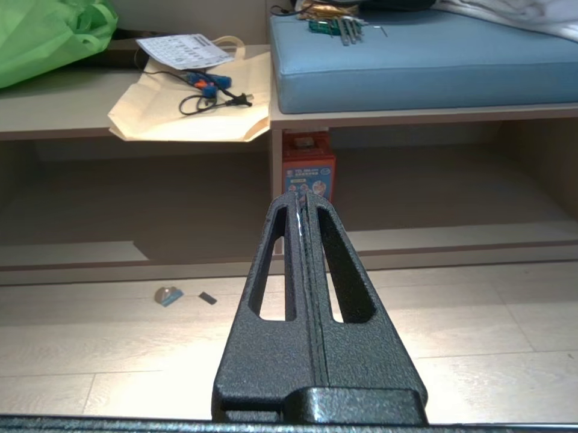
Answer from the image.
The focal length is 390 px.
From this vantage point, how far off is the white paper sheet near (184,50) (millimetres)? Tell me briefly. The white paper sheet near (184,50) appears at a camera distance of 942 mm.
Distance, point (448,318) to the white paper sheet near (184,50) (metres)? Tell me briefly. A string stretched from point (448,318) to the white paper sheet near (184,50) would measure 0.886 m.
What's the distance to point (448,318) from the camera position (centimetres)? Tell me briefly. Point (448,318) lies at roughly 90.6 cm from the camera.
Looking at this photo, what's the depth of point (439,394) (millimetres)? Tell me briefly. The depth of point (439,394) is 763 mm.
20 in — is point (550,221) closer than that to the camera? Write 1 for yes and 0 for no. 0
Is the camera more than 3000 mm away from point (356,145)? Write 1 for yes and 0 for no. 0
